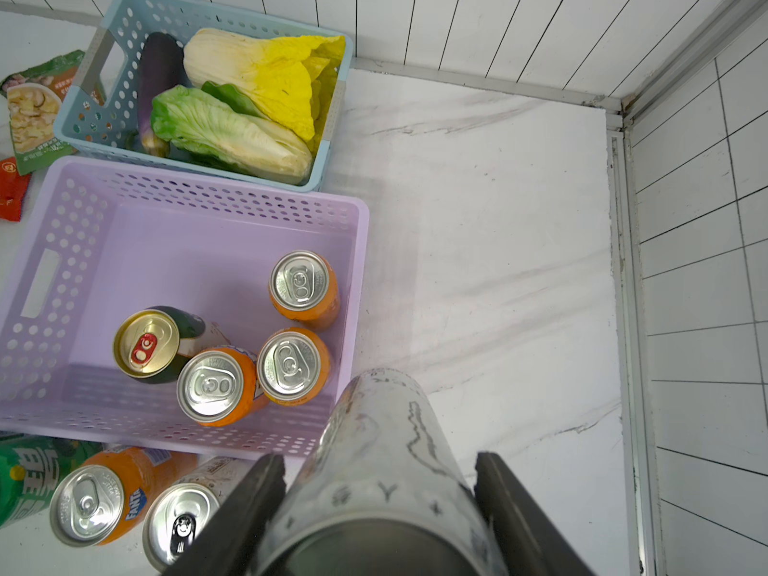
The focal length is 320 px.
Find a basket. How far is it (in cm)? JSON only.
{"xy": [80, 279], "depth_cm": 37.7}
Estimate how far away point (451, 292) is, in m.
0.425
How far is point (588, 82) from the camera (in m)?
0.507
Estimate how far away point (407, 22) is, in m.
0.459
